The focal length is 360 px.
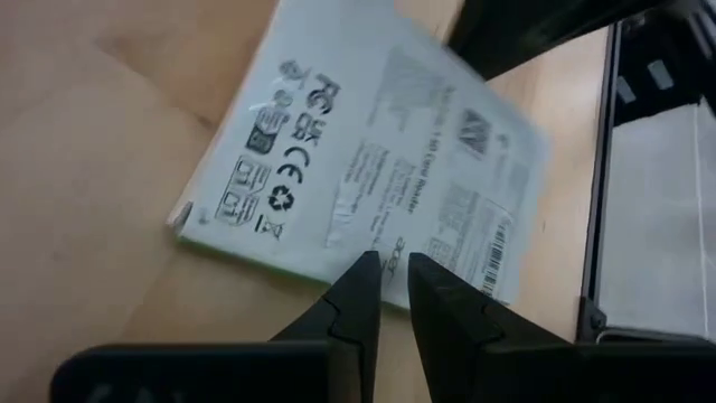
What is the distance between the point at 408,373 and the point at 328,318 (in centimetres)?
9.1

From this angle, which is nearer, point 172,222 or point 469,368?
point 469,368

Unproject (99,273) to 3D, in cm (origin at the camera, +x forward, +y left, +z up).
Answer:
(8.7, 6.4, -1.7)

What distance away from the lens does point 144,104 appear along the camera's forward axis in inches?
3.89

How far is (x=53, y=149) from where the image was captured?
0.282ft

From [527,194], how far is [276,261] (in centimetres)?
11.0

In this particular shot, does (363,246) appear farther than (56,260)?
Yes

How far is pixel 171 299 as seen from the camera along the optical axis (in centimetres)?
9.5

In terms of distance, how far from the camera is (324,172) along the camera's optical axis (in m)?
0.105

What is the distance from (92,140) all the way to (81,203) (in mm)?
16

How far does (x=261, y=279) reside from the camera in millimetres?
109

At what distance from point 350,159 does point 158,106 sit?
5.6cm

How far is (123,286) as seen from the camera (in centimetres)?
9.0

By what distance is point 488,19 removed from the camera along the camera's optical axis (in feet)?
0.416

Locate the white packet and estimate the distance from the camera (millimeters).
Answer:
(358,168), 111 millimeters

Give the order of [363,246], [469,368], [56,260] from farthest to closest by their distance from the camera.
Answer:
[363,246] → [56,260] → [469,368]

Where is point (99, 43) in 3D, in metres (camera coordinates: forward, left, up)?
(0.095, 0.069, 0.043)

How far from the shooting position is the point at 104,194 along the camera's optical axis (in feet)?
0.297
